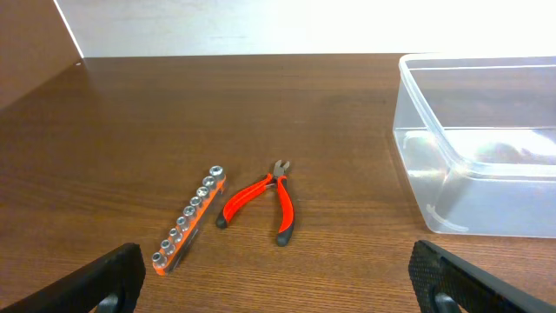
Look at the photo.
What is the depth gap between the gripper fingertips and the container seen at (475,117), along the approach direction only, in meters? Approx. 0.271 meters.
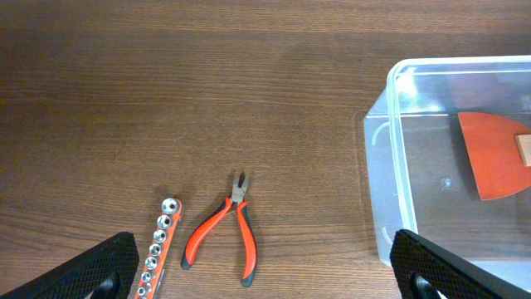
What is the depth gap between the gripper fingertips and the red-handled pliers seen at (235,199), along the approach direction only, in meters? Approx. 0.160 meters.
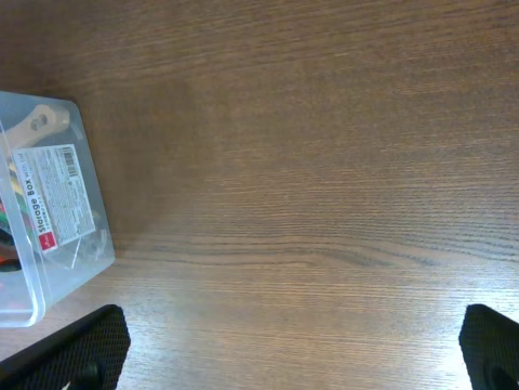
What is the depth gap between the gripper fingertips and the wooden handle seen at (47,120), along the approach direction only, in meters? Approx. 0.215 meters.
